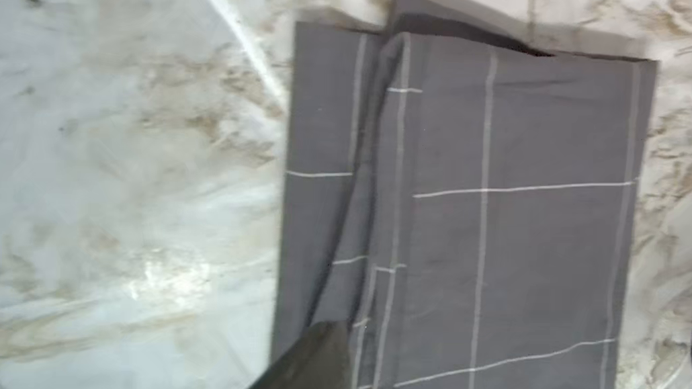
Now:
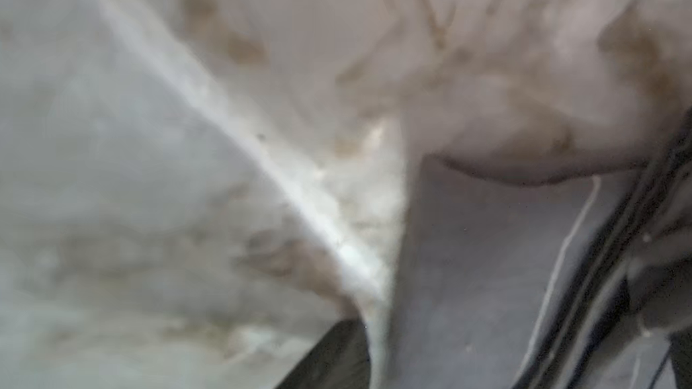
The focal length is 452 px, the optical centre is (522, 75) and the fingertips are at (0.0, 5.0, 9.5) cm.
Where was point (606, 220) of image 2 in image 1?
[372, 52]
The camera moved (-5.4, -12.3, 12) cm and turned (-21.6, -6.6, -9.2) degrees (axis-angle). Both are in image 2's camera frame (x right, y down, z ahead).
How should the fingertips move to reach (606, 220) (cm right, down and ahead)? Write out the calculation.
In image 1: (372, 52)
Lens distortion: small
Corrected for the turn = (372, 52) rotated by (21.6, 6.6, 9.2) degrees = (436, -149)
Shift in y = -149 − 220 = -369 px
Pixels from centre = -149 − 75 = -224 px
Depth = (focal length × move down − pixels from centre × move ahead) ÷ shift = (452 × (-12.3) − (-224) × 12) ÷ (-369) = (-5559.6 − (-2688)) ÷ (-369) = -2871.6 ÷ (-369) = 7.8 cm
Right of the camera ≈ 1.4 cm
Down from the camera ≈ 2.3 cm
From the fingertips = (right, down, depth) − fingertips = (1.4, 2.3, 7.8) − (0.0, 5.0, 9.5) = (1.4, -2.7, -1.7) cm
Between the fingers? no
